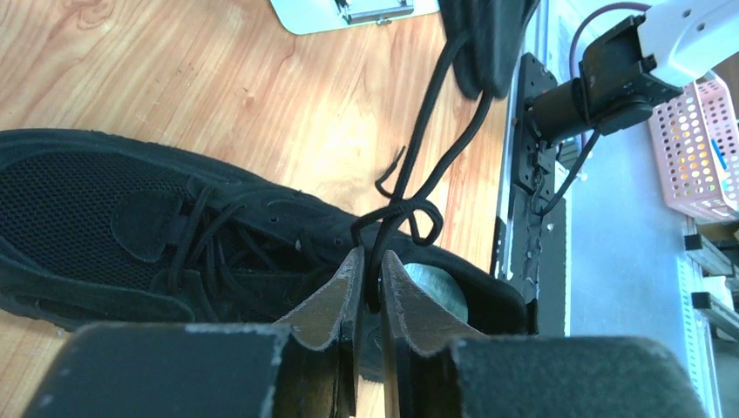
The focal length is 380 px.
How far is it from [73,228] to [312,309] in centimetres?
11.1

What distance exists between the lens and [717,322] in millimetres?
674

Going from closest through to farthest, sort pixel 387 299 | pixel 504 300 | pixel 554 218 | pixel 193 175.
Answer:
pixel 387 299
pixel 193 175
pixel 504 300
pixel 554 218

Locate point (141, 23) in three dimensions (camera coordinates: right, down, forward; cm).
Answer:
(-14.7, -11.9, 23.3)

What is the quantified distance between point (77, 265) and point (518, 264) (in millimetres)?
369

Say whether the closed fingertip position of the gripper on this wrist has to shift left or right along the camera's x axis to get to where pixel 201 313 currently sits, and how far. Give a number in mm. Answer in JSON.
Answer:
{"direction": "left", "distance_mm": 70}

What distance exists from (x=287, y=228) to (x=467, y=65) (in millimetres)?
99

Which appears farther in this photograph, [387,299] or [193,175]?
[193,175]

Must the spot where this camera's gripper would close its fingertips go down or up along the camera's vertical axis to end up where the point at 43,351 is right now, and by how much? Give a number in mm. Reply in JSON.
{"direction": "down", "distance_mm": 48}

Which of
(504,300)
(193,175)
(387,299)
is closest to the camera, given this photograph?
(387,299)

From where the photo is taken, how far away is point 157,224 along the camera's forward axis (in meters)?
0.150

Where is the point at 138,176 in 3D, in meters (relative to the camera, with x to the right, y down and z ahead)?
(-0.098, -0.015, 0.154)

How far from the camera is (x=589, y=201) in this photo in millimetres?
515

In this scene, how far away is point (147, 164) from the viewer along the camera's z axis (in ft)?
0.534

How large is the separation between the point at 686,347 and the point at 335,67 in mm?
688

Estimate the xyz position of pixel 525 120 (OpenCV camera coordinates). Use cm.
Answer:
(17.9, -11.1, 45.1)

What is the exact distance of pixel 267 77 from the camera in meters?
0.275

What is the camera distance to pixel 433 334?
0.072 m

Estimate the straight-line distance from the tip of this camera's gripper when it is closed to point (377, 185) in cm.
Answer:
16.5

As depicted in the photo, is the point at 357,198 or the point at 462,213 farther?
the point at 462,213

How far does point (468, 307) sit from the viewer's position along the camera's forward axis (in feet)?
0.740

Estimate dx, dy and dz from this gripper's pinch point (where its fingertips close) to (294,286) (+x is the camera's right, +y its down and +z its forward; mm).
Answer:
(-32, 13, 7)

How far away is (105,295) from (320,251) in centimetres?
8.5

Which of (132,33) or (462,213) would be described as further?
(462,213)

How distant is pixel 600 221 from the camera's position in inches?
20.47

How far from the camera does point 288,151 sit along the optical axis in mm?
272

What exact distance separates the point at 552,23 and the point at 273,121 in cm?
51.6
